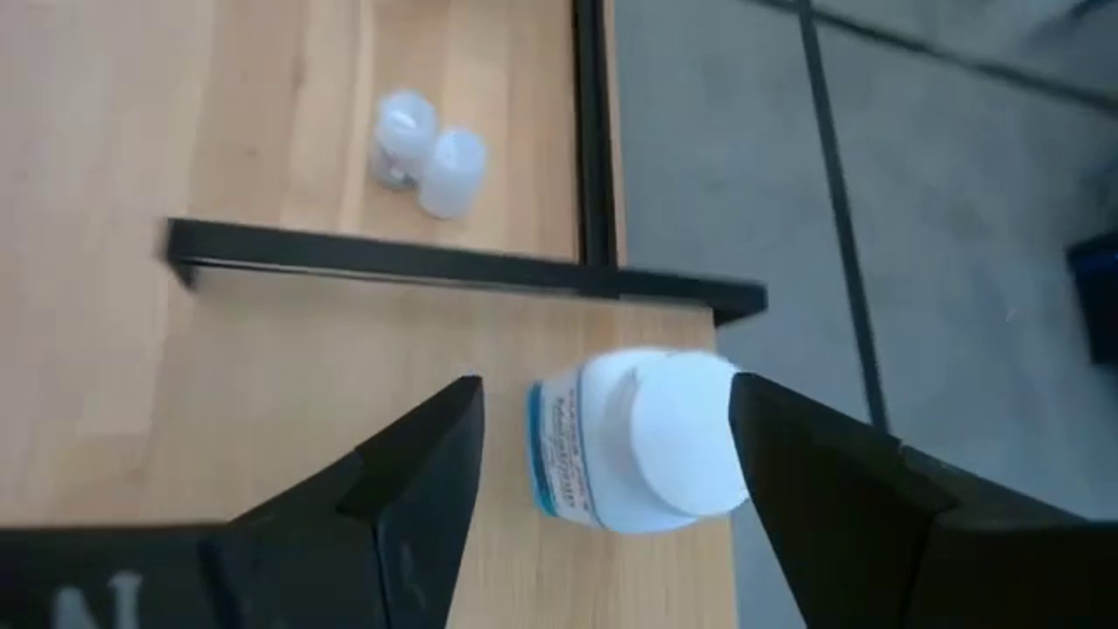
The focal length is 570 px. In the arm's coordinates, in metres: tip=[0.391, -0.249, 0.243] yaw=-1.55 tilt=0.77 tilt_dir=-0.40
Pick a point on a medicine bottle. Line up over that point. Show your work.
Medicine bottle: at (633, 458)
Spot straight below the gripper: (417, 471)
Error right in the image ≈ 0.017 m
Error up in the image ≈ -0.008 m, ignoring height (the point only appears above the landing spot because of the viewpoint)
Image right, in the arm's axes = (cos(yaw), sin(yaw)) = (cos(-1.55), sin(-1.55)) = (0.021, -1.000)
Image up, in the arm's axes = (-sin(yaw), cos(yaw)) = (1.000, 0.021)
Move = error right * image right + error up * image up = 0.017 * (0.021, -1.000) + (-0.008) * (1.000, 0.021) = (-0.008, -0.017) m
New position = tip + move = (0.391, -0.249) + (-0.008, -0.017) = (0.383, -0.266) m
Distance to move = sqrt((-0.008)^2 + (-0.017)^2) = 0.019 m
Already lined up (within 0.02 m)? 0.019 < 0.02, so yes
